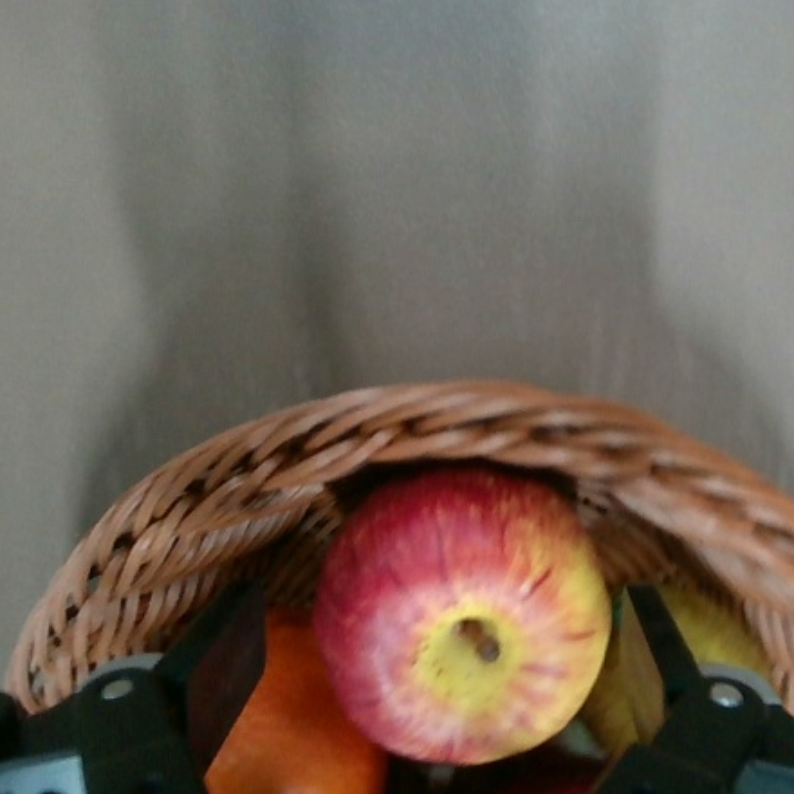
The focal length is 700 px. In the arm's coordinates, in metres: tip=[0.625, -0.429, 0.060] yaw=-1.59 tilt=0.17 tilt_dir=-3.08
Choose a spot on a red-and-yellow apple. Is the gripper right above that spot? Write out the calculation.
Red-and-yellow apple: at (461, 610)
Where the gripper would land: (443, 633)
Offset right in the picture ~ 0.005 m
Offset up in the picture ~ 0.012 m
Picture right, in the arm's axes = (cos(yaw), sin(yaw)) = (cos(-1.59), sin(-1.59)) = (-0.019, -1.000)
Picture up, in the arm's axes = (-sin(yaw), cos(yaw)) = (1.000, -0.019)
Move = offset right * picture right + offset up * picture up = 0.005 * (-0.019, -1.000) + 0.012 * (1.000, -0.019) = (0.012, -0.005) m
Target = tip + move = (0.625, -0.429) + (0.012, -0.005) = (0.637, -0.434) m
Distance to move = sqrt(0.012**2 + (-0.005)**2) = 0.013 m
Lined up (within 0.02 m)? 0.013 < 0.02, so yes
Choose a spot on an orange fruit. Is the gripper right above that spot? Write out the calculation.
Orange fruit: at (275, 742)
Where the gripper would land: (443, 633)
Offset right in the picture ~ -0.041 m
Offset up in the picture ~ -0.025 m
Picture right, in the arm's axes = (cos(yaw), sin(yaw)) = (cos(-1.59), sin(-1.59)) = (-0.019, -1.000)
Picture up, in the arm's axes = (-sin(yaw), cos(yaw)) = (1.000, -0.019)
Move = offset right * picture right + offset up * picture up = -0.041 * (-0.019, -1.000) + (-0.025) * (1.000, -0.019) = (-0.024, 0.041) m
Target = tip + move = (0.625, -0.429) + (-0.024, 0.041) = (0.601, -0.388) m
Distance to move = sqrt((-0.024)**2 + 0.041**2) = 0.048 m
Lined up (within 0.02 m)? 0.048 >= 0.02, so no
